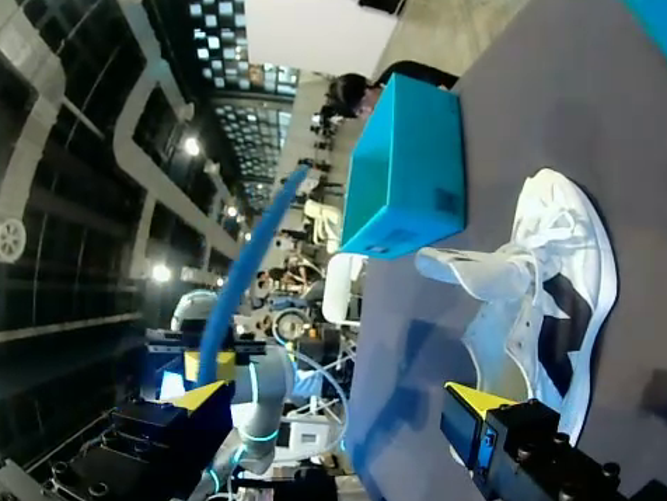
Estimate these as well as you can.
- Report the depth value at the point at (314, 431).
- Looks like 384.1 cm.
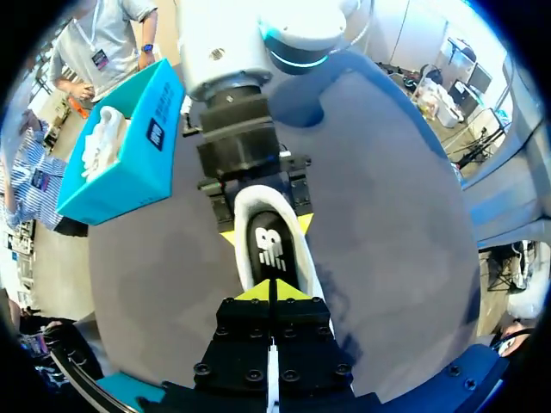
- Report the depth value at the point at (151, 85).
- Looks like 23.5 cm.
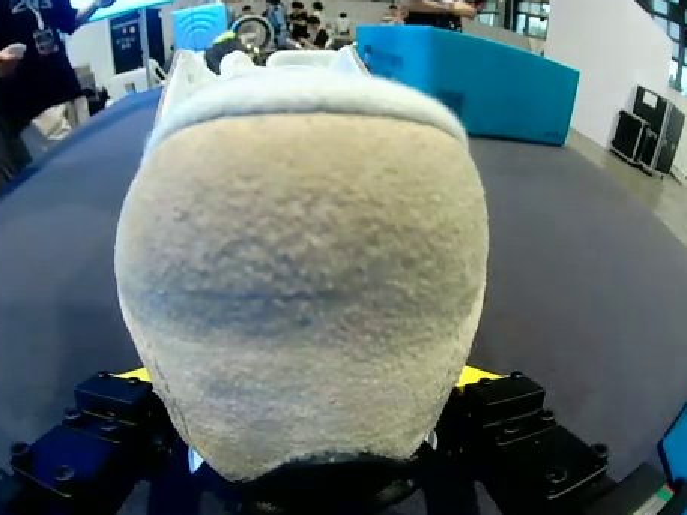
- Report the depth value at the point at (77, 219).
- Looks like 20.5 cm.
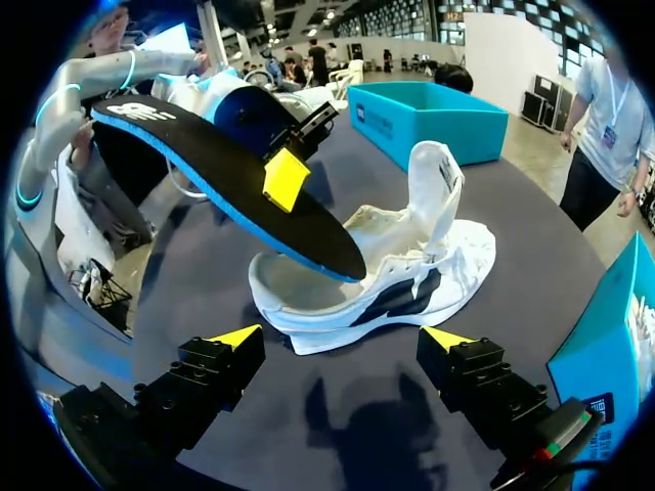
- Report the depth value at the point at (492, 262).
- Looks like 21.6 cm.
